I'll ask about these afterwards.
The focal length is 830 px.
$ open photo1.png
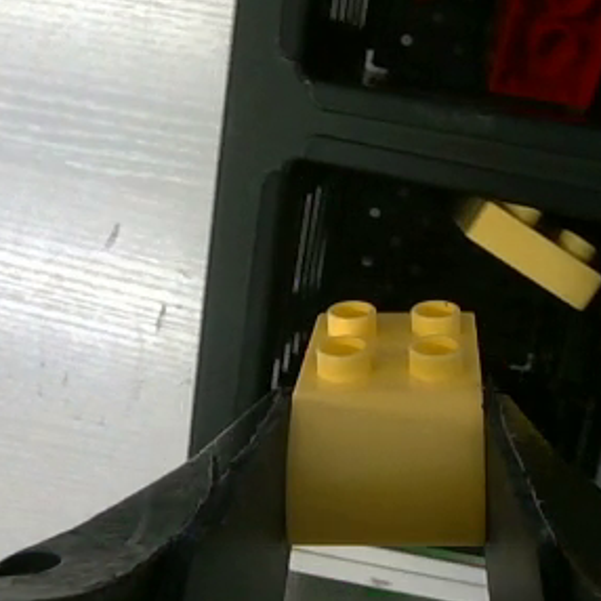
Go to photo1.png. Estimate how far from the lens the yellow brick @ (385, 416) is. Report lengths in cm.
13.1
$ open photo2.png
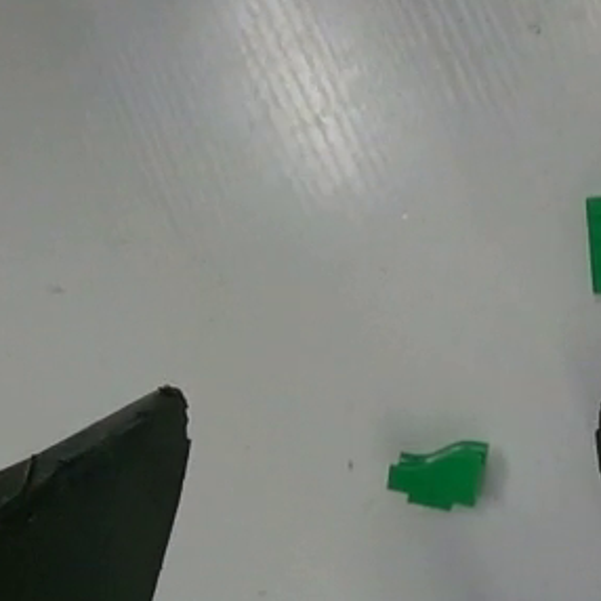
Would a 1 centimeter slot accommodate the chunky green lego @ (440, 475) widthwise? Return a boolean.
False
